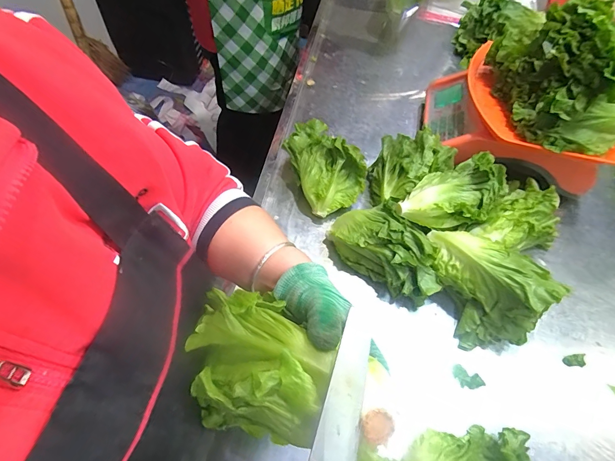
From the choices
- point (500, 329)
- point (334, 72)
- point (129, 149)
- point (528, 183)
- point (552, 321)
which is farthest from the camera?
point (334, 72)

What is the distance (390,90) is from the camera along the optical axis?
0.82 meters

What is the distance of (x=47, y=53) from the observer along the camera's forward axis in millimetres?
208

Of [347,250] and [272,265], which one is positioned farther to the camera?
[347,250]

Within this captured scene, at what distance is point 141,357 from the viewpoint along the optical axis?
0.21 meters

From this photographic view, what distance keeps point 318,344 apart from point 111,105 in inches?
8.02

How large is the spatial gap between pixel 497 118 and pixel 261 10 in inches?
26.70

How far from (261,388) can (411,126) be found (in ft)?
2.24

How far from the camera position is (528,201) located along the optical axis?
561mm

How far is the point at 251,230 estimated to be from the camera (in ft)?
1.16

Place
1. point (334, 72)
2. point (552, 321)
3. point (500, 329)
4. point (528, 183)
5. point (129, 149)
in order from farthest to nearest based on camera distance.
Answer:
point (334, 72), point (528, 183), point (552, 321), point (500, 329), point (129, 149)

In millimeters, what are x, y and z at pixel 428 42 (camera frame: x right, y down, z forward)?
(342, -530, 986)

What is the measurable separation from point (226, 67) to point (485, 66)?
706 millimetres

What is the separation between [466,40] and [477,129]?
1.439 ft

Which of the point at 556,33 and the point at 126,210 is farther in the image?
the point at 556,33

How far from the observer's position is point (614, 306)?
54.0cm

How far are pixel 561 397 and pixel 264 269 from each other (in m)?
0.44

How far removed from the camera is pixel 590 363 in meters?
0.48

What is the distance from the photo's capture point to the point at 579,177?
59.7cm

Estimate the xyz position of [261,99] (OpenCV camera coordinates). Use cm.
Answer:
(-14.5, -41.1, 110.2)

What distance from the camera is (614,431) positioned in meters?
0.44

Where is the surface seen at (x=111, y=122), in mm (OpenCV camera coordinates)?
(-121, -67, 217)

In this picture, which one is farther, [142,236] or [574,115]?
[574,115]
